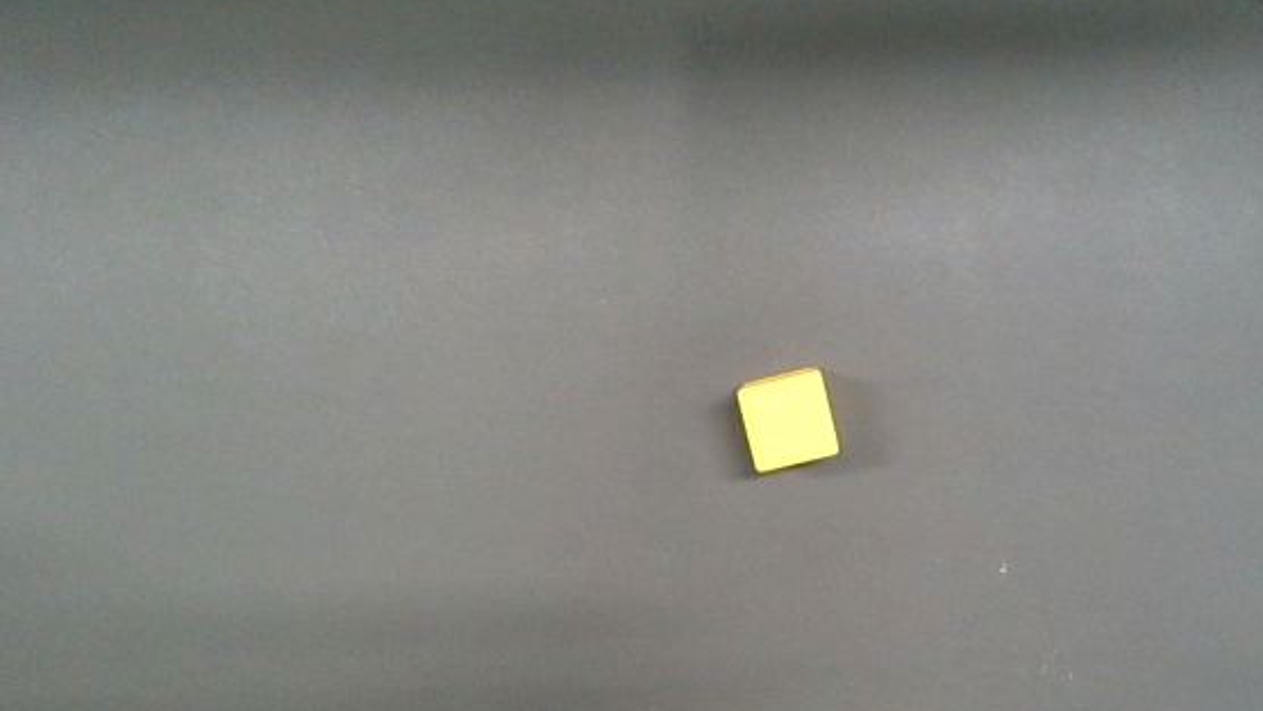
the block at [784, 407] measured width (mm)	50
the block at [784, 407] range from camera (mm)	508
